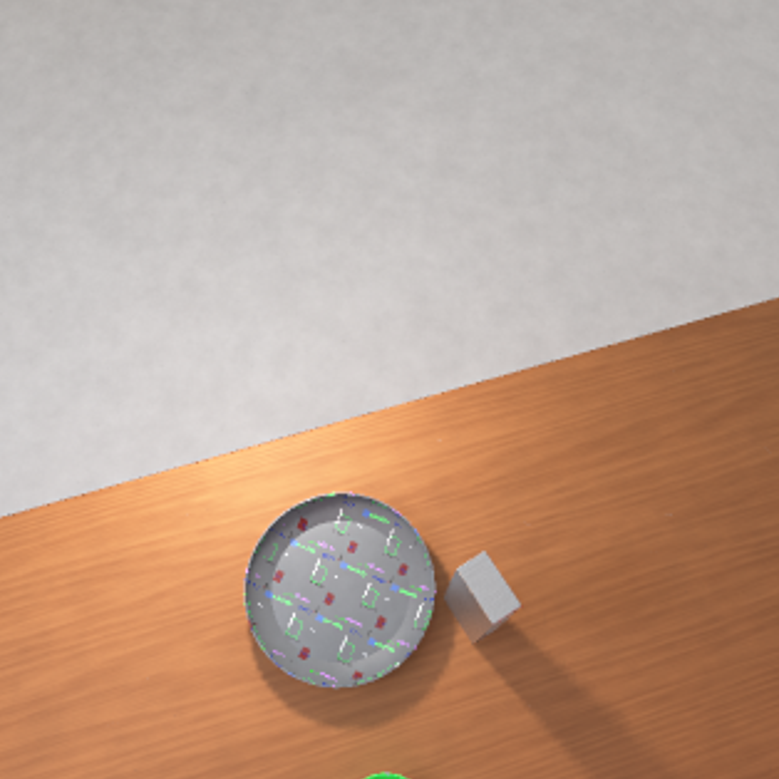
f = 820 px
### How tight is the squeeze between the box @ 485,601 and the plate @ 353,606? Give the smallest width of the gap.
About 1.3 centimeters.

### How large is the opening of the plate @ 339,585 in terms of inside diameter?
About 24.2 centimeters.

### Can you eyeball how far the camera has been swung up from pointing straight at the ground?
About 22 deg.

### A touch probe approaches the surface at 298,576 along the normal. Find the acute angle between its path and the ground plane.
About 90 deg.

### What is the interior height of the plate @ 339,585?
About 3.1 centimeters.

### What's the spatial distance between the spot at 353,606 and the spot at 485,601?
About 25.9 centimeters.

